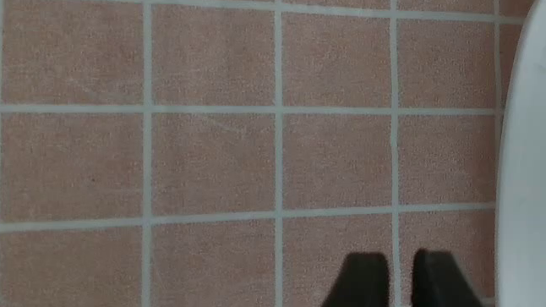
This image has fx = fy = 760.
point column 330, row 33 camera range = 307 millimetres.
point column 172, row 205 camera range = 289 millimetres.
point column 157, row 132 depth from viewpoint = 289 millimetres.
Distance (point column 393, row 95, point column 330, row 33) = 37 millimetres.
Euclidean distance point column 313, row 117 to point column 257, row 271 = 63 millimetres.
camera range to point column 313, row 117 = 304 millimetres.
